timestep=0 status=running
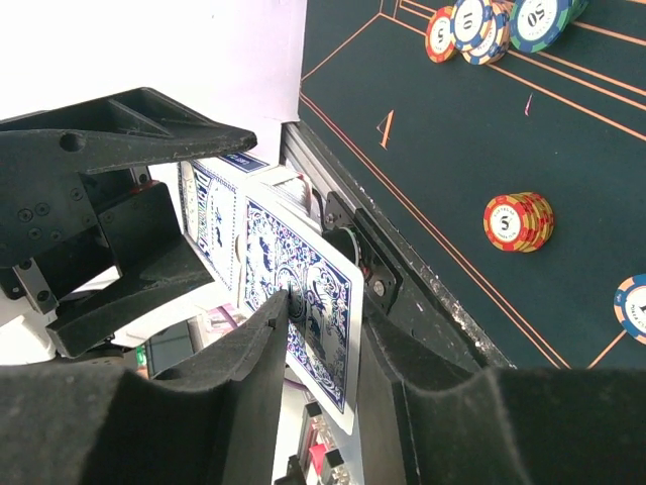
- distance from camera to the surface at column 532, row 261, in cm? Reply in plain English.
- Somewhere near 28.9 cm.
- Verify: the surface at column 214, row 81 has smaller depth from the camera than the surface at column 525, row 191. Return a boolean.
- false
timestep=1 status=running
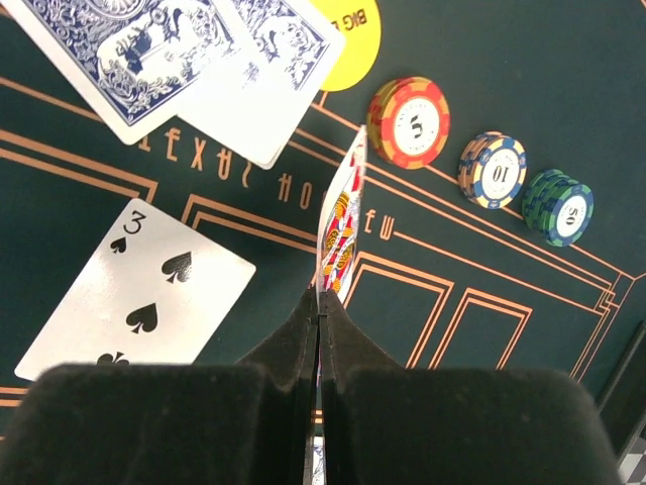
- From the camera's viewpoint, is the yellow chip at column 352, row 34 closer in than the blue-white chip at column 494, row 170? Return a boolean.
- true
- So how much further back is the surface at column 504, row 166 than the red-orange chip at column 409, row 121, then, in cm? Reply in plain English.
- 3.5 cm behind.
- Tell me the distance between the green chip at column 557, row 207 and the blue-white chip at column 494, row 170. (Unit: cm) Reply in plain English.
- Best guess: 5.4 cm.
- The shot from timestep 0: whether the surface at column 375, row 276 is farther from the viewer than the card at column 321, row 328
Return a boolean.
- true
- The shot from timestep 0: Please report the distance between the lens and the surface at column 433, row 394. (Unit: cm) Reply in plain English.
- Around 4.4 cm.
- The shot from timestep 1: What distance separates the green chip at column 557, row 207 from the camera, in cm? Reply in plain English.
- I'd say 23.6 cm.
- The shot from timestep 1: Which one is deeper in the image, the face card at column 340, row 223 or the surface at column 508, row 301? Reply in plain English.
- The more distant is the surface at column 508, row 301.
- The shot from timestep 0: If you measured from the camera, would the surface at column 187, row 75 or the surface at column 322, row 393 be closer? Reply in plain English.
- The closer one is the surface at column 322, row 393.
